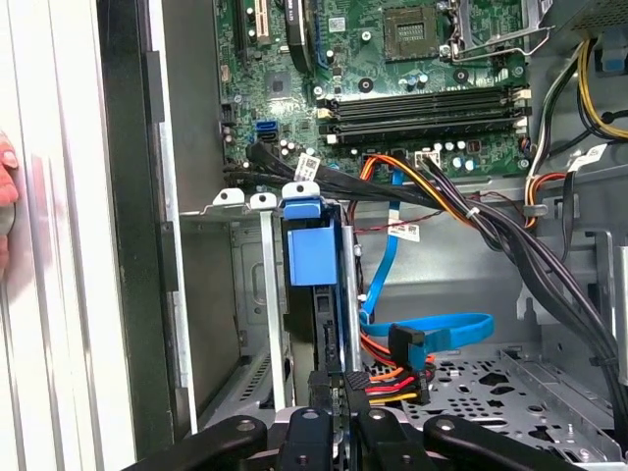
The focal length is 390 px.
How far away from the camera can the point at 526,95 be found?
0.934 ft

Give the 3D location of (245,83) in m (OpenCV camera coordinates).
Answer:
(-0.054, -0.129, 0.320)

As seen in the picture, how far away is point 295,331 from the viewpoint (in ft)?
0.61

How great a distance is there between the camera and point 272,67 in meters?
0.32

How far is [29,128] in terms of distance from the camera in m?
0.36

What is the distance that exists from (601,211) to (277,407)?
0.21m

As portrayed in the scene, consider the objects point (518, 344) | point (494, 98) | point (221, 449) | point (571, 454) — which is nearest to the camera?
point (221, 449)

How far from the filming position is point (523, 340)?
324 millimetres

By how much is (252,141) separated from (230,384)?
188 millimetres

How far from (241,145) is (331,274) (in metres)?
0.18

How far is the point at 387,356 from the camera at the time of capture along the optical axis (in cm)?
23.0

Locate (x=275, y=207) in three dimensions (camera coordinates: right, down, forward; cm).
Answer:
(-1.7, -1.5, 18.0)

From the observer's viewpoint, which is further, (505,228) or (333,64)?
(333,64)

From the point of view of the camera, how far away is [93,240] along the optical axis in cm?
35.9

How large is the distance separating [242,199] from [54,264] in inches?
11.09

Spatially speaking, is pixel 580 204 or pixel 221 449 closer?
pixel 221 449

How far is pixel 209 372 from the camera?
24.9 cm

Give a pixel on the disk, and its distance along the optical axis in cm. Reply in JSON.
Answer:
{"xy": [309, 245], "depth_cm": 18.0}
